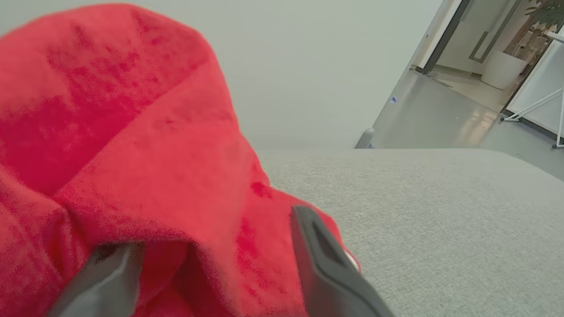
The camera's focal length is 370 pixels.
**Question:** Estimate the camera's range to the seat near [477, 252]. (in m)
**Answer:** about 0.366 meters

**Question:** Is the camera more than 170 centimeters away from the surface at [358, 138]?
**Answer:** no

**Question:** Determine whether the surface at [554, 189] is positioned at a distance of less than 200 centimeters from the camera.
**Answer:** yes

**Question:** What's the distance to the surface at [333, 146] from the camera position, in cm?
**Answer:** about 103.6 centimeters

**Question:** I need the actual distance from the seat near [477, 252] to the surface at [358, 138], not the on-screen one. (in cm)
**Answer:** about 73.5 centimeters

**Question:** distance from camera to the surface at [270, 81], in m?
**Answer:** about 0.760 meters

